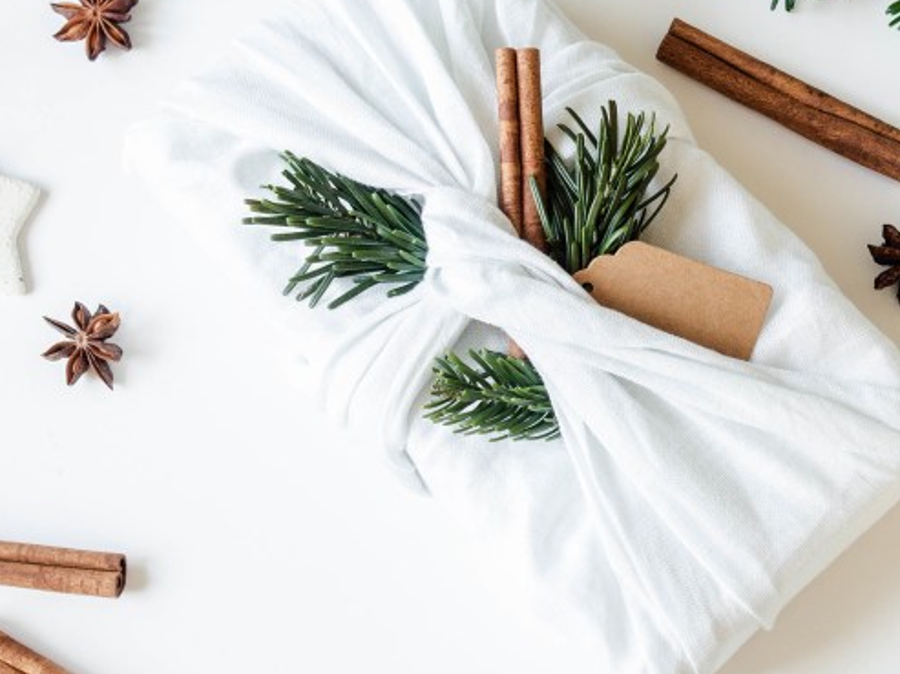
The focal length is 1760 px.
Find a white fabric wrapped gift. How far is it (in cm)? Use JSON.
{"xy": [625, 391], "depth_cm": 45.1}
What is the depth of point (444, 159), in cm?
45.6
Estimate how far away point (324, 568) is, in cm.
49.5
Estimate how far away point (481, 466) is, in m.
0.467
